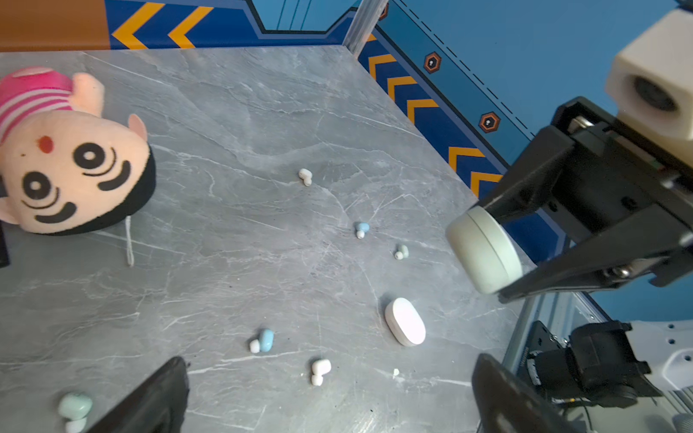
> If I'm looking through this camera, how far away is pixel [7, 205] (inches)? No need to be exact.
Approximately 9 in.
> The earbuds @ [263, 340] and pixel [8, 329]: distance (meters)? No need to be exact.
Looks like 0.21 m.
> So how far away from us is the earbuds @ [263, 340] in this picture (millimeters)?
Depth: 305 mm.
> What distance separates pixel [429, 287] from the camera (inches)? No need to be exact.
Roughly 19 in from the viewpoint.
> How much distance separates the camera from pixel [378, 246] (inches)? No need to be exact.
Somewhere near 18 in.
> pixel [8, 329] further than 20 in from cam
No.
